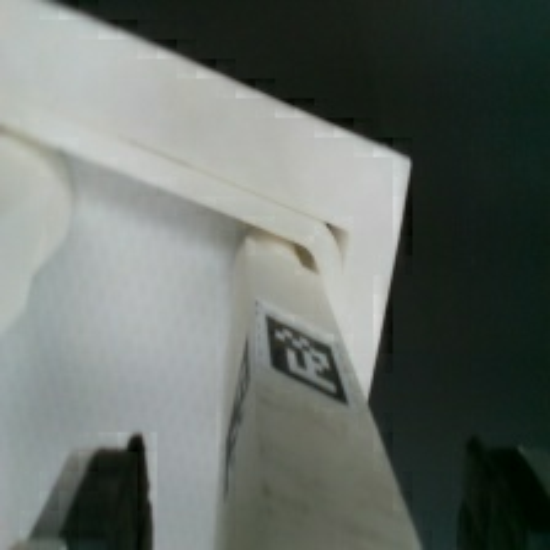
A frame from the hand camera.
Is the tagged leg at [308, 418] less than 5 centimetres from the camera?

No.

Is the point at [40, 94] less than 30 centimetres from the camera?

Yes.

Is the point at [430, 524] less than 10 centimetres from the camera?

No.

